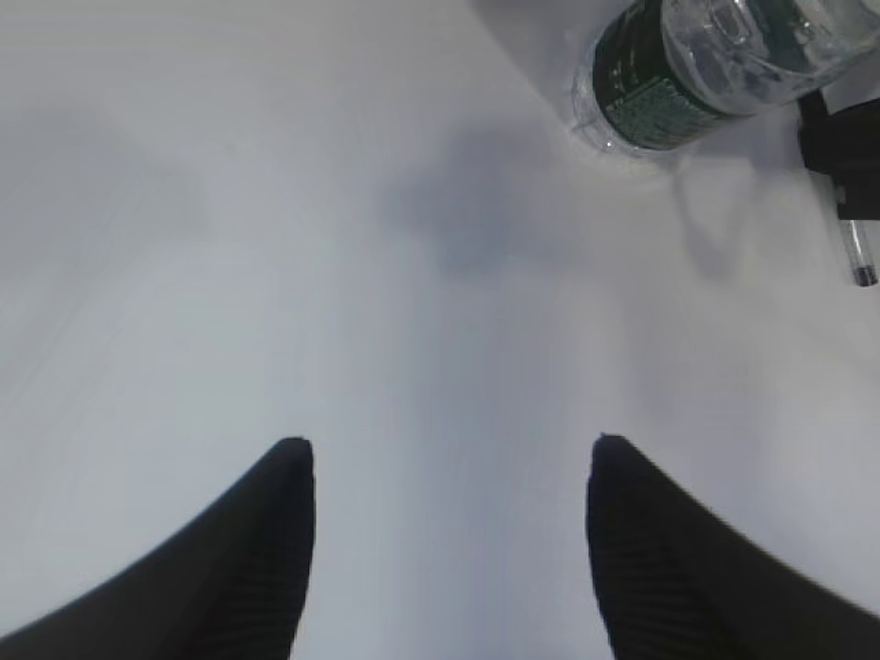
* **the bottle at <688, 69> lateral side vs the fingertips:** Right.
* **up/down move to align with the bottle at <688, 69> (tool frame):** 6.9 centimeters up.
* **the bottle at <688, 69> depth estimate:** 23.2 centimeters.
